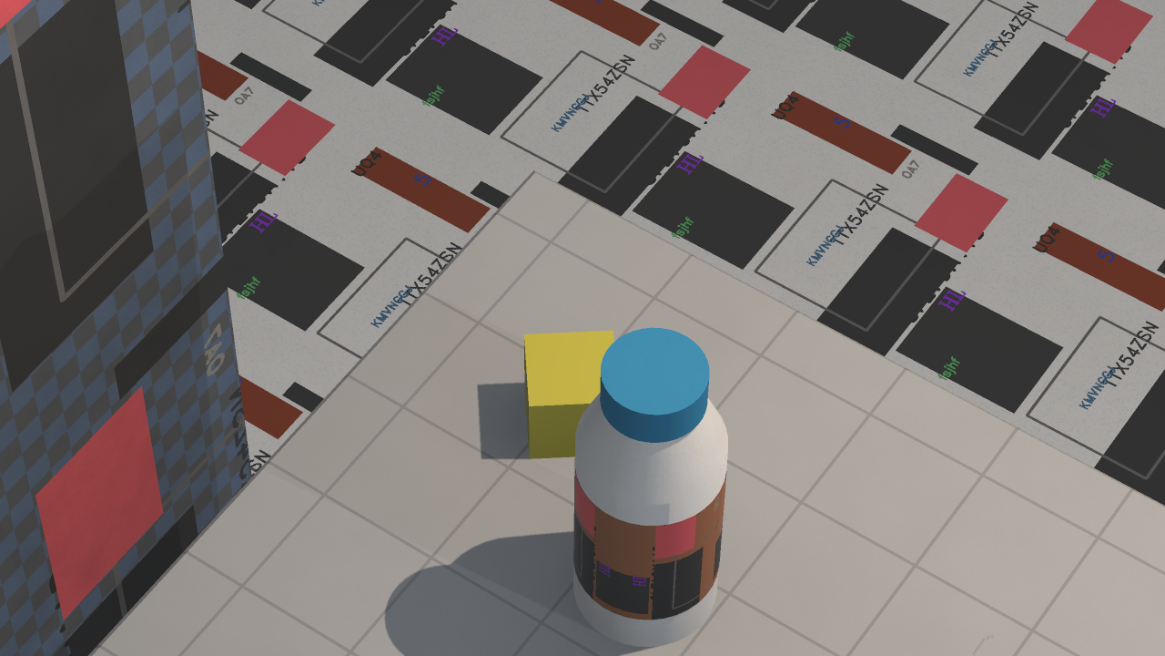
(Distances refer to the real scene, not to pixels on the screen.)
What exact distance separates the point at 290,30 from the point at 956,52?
49.5cm

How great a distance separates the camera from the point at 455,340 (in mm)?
1008

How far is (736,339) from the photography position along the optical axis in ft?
3.31

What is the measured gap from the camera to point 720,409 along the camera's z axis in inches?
39.07

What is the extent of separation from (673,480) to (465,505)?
112mm

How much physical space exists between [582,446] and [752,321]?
143 millimetres

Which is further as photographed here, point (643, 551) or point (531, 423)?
point (531, 423)

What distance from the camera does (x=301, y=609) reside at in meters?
0.95

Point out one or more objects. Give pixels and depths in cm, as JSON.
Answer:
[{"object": "bottle", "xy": [649, 492], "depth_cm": 87.8}]

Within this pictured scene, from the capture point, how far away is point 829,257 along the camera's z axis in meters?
2.22

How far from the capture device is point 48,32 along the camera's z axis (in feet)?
3.48

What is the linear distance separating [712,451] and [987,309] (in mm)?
1334

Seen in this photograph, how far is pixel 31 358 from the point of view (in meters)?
1.15

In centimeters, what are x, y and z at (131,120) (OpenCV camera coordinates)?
(-16.2, -7.5, 113.4)

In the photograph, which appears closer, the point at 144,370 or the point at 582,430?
the point at 582,430

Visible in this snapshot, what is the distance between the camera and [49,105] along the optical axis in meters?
1.08

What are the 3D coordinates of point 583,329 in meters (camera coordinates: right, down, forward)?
(0.000, 0.000, 1.012)

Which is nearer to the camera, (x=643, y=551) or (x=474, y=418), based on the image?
(x=643, y=551)
